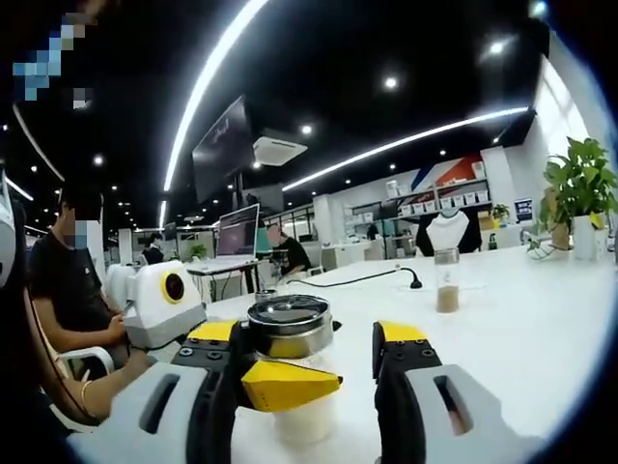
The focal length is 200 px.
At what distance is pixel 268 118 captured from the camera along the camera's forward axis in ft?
9.191

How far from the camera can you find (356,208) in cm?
586.0

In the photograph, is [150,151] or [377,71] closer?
[377,71]

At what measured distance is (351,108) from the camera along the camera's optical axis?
280.4 centimetres

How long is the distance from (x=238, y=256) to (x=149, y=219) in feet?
19.071

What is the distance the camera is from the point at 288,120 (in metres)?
2.948

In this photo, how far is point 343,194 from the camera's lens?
628.2cm

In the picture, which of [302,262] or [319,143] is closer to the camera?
[302,262]

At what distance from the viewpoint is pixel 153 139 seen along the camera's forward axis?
2402 millimetres

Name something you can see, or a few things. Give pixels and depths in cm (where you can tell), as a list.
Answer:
- seated person (72,280)
- black cable (377,275)
- cap (288,324): 10.7 cm

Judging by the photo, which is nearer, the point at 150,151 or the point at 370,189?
the point at 150,151

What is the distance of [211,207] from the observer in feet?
16.485

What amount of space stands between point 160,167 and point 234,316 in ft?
14.242

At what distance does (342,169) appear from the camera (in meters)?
5.493

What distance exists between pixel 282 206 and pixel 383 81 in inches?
89.17

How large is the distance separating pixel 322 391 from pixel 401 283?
60.9cm

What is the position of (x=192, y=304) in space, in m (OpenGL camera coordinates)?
(-0.102, -0.065, -0.154)

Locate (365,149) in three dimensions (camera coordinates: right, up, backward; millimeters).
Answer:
(1364, 1928, -4332)
